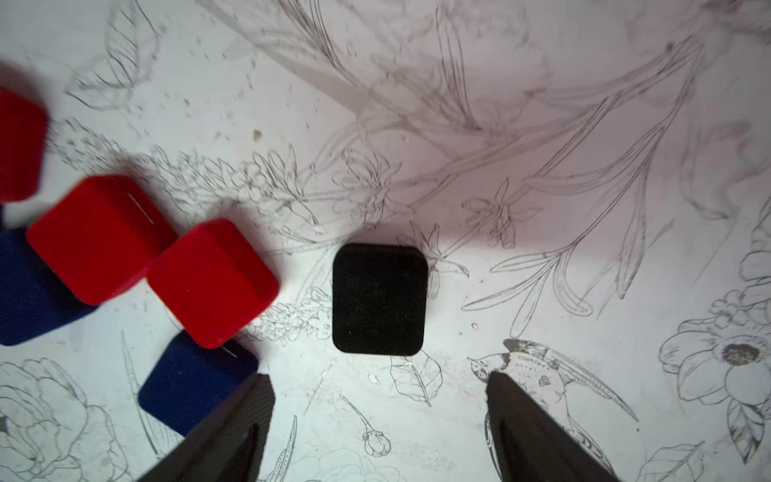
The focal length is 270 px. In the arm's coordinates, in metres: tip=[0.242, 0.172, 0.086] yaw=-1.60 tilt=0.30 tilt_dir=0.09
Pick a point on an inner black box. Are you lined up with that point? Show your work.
Inner black box: at (378, 273)
Where the gripper would land: (384, 314)
Offset right in the picture ≈ -0.003 m
Offset up in the picture ≈ 0.023 m
Picture right, in the arm's axes = (cos(yaw), sin(yaw)) = (cos(-1.60), sin(-1.60)) = (-0.029, -1.000)
Picture up, in the arm's axes = (-sin(yaw), cos(yaw)) = (1.000, -0.029)
Move = offset right * picture right + offset up * picture up = -0.003 * (-0.029, -1.000) + 0.023 * (1.000, -0.029) = (0.023, 0.002) m
Goal = tip + move = (0.242, 0.172) + (0.023, 0.002) = (0.265, 0.174) m
Distance to move = sqrt(0.023^2 + 0.002^2) = 0.023 m
Lined up (within 0.02 m)? 0.023 >= 0.02, so no
